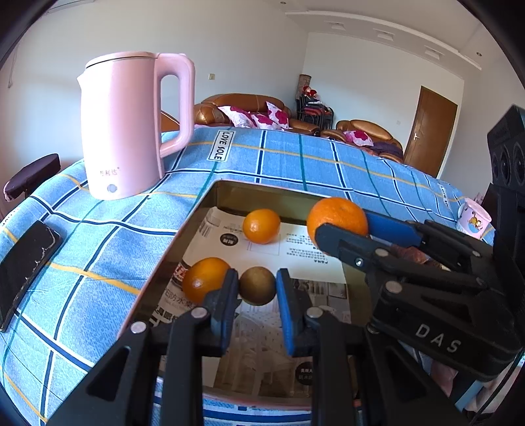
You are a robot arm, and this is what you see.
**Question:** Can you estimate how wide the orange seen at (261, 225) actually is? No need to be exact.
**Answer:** That'd be about 4 cm.

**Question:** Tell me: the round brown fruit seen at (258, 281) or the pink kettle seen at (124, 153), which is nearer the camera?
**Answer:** The round brown fruit is in front.

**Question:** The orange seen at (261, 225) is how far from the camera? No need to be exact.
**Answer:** Looks like 19 cm.

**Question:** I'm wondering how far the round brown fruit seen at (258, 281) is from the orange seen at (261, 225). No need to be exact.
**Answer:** About 8 cm.

